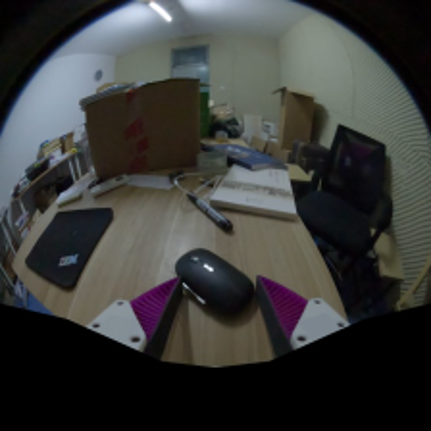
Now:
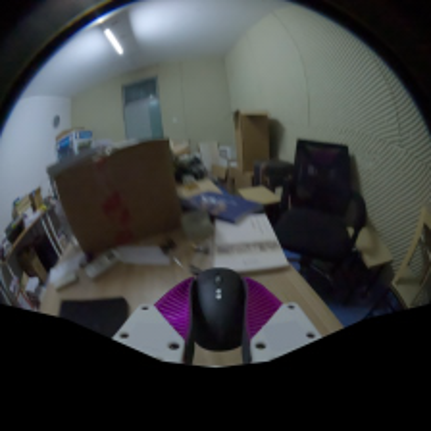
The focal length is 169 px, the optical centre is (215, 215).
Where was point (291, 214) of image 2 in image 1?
[318, 195]
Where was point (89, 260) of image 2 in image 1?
[98, 182]
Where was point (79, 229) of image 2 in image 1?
[98, 153]
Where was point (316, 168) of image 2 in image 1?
[352, 157]
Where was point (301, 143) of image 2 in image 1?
[341, 128]
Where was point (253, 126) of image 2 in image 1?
[298, 105]
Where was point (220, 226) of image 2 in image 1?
[235, 169]
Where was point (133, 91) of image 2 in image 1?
[183, 55]
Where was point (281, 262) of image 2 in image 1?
[289, 211]
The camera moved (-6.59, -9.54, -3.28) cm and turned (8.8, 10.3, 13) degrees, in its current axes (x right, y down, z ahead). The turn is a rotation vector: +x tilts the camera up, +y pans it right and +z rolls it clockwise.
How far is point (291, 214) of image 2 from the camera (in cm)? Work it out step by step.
Same point in image 1: (318, 195)
Lens distortion: too large to triangulate
Depth by eye ≈ 108.9 cm
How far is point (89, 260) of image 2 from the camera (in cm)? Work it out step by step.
Same point in image 1: (98, 182)
Lens distortion: too large to triangulate
Depth by eye ≈ 43.4 cm
